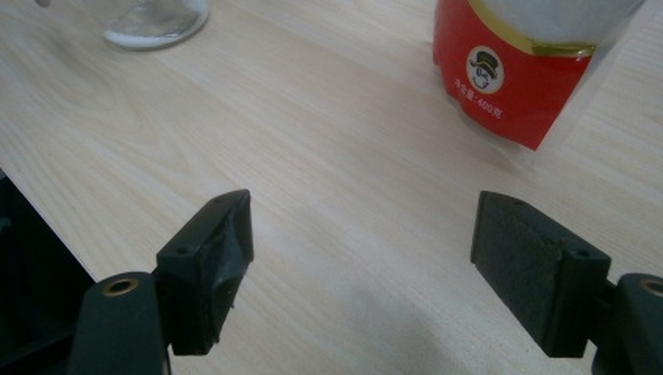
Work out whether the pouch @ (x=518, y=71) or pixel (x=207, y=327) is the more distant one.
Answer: the pouch @ (x=518, y=71)
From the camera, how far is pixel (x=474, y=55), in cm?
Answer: about 16.1cm
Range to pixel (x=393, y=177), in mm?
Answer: about 171mm
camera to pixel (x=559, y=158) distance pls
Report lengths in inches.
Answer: about 6.9in
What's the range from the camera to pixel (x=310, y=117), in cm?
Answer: about 19.7cm
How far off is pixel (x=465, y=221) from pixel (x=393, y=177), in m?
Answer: about 0.040m
